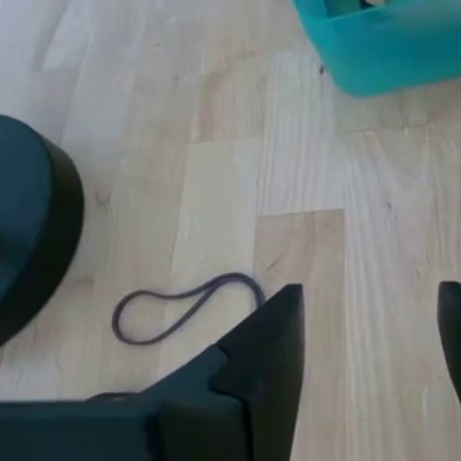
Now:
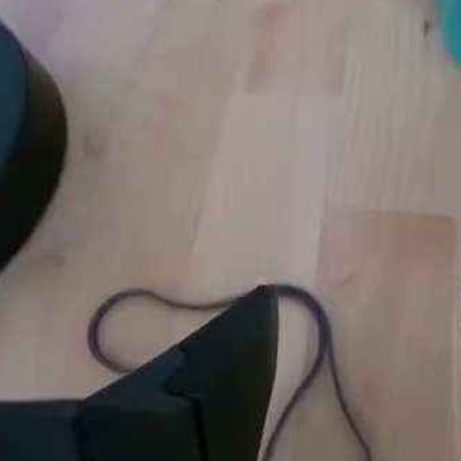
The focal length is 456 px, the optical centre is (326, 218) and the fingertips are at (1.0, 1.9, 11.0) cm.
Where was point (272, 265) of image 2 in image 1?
[225, 261]
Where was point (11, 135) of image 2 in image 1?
[46, 204]
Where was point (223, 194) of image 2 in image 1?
[190, 218]
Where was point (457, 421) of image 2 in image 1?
[351, 366]
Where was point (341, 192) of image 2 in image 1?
[267, 204]
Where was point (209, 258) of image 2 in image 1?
[184, 263]
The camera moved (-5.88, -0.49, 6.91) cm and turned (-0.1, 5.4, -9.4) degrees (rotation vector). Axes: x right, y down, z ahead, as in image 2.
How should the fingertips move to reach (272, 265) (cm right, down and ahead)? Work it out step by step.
In image 1: (225, 261)
Lens distortion: small
Without the rotation = (225, 261) rotated by (0.1, -5.4, 9.4) degrees = (173, 240)
Disparity in x = 173 - 272 = -99 px
Pixels from centre = 173 - 326 = -153 px
Depth = (focal length × move right - pixels from centre × move ahead) / disparity = (456 × (-5.88) - (-153) × 6.91) / (-99) = (-2681.28 - (-1057.23)) / (-99) = -1624.05 / (-99) = 16.4 cm
Right of the camera = (x - centre x) × depth / focal length = (272 - 326) × 16.4 / 456 = -1.9 cm
Down from the camera = (y - centre y) × depth / focal length = (265 - 218) × 16.4 / 456 = 1.7 cm
From the fingertips = (right, down, depth) - fingertips = (-1.9, 1.7, 16.4) - (1.0, 1.9, 11.0) = (-2.9, -0.2, 5.4) cm
Would the fingertips close on that exact spot? no
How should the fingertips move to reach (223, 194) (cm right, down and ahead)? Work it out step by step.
In image 1: (190, 218)
Lens distortion: small
Without the rotation = (190, 218) rotated by (0.1, -5.4, 9.4) degrees = (144, 191)
Disparity in x = 144 - 223 = -79 px
Pixels from centre = 144 - 326 = -182 px
Depth = (focal length × move right - pixels from centre × move ahead) / disparity = (456 × (-5.88) - (-182) × 6.91) / (-79) = (-2681.28 - (-1257.62)) / (-79) = -1423.66 / (-79) = 18.0 cm
Right of the camera = (x - centre x) × depth / focal length = (223 - 326) × 18.0 / 456 = -4.1 cm
Down from the camera = (y - centre y) × depth / focal length = (194 - 218) × 18.0 / 456 = -0.9 cm
From the fingertips = (right, down, depth) - fingertips = (-4.1, -0.9, 18.0) - (1.0, 1.9, 11.0) = (-5.1, -2.8, 7.0) cm
Would the fingertips close on that exact spot? no
